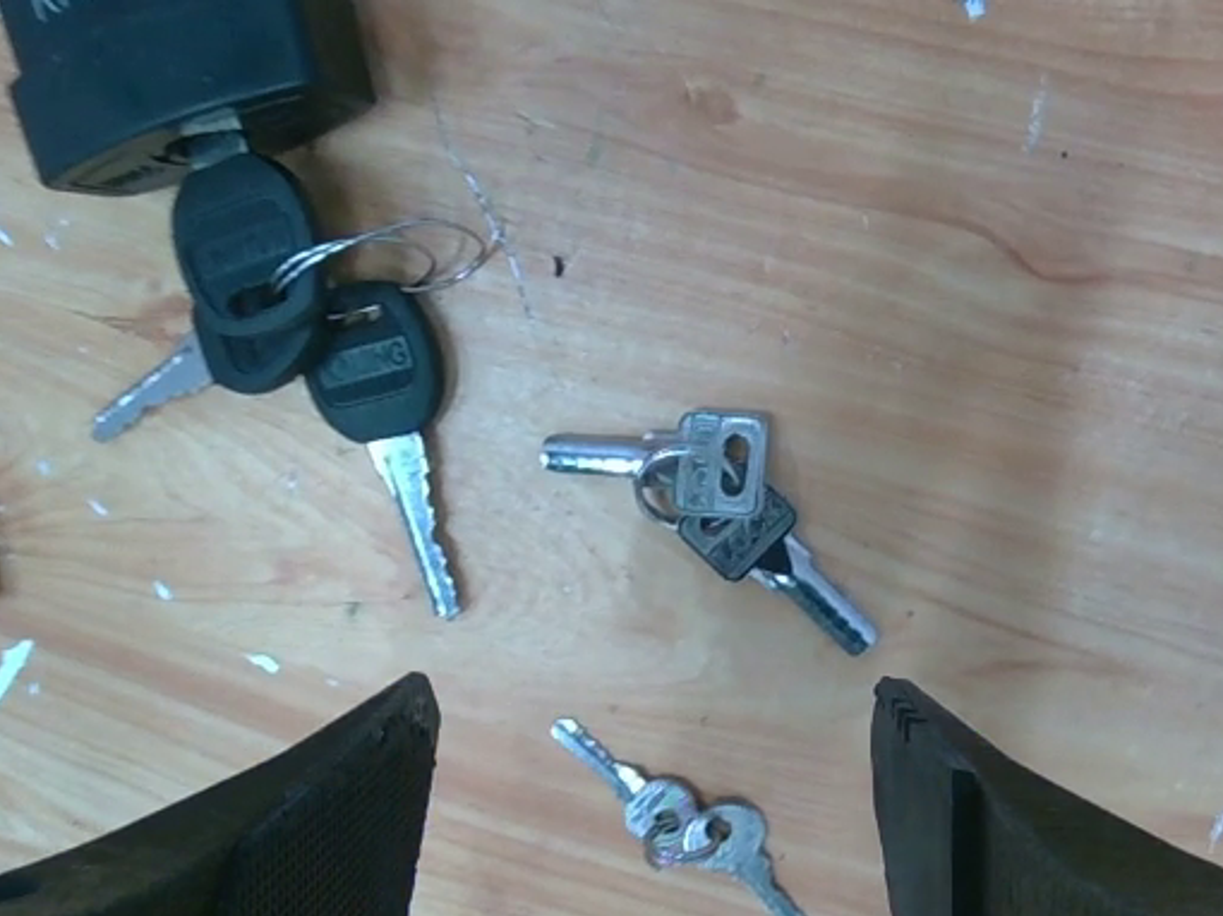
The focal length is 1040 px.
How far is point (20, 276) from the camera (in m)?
0.20
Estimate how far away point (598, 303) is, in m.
0.18
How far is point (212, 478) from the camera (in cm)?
20.5
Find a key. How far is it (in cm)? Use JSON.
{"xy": [725, 828], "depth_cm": 20.4}
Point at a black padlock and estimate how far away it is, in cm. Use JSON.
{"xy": [159, 77], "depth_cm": 15.3}
